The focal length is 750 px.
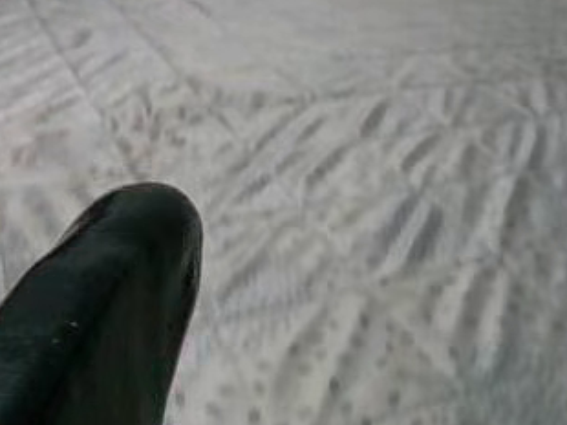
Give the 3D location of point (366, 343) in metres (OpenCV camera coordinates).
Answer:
(0.046, 0.072, 0.412)

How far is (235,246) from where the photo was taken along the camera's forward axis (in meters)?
0.495

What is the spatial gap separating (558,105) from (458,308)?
1.210ft

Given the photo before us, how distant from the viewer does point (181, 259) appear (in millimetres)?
99

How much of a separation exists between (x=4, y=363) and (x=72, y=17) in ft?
2.987

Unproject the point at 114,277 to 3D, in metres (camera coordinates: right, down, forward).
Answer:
(-0.017, 0.006, 0.077)

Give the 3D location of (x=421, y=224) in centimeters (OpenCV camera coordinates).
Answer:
(9.7, 0.8, 51.9)

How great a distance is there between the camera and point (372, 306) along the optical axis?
43.9 cm

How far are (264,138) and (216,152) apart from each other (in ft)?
0.154

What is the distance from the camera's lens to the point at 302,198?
1.796 feet

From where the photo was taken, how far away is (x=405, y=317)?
1.414 ft

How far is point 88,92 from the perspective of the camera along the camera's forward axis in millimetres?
717

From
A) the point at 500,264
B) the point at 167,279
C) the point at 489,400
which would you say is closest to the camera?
the point at 167,279

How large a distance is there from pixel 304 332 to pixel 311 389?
0.145 feet

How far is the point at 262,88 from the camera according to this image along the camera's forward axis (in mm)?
728

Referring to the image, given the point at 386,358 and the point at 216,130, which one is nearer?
the point at 386,358

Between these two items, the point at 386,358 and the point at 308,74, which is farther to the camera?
the point at 308,74

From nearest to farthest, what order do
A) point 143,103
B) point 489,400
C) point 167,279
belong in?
1. point 167,279
2. point 489,400
3. point 143,103

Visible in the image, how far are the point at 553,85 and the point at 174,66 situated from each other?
15.67 inches

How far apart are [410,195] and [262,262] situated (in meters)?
0.140

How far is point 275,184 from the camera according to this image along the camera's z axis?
56.6 cm

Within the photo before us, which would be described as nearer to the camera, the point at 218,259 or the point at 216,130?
the point at 218,259

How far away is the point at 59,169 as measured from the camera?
1.920 ft
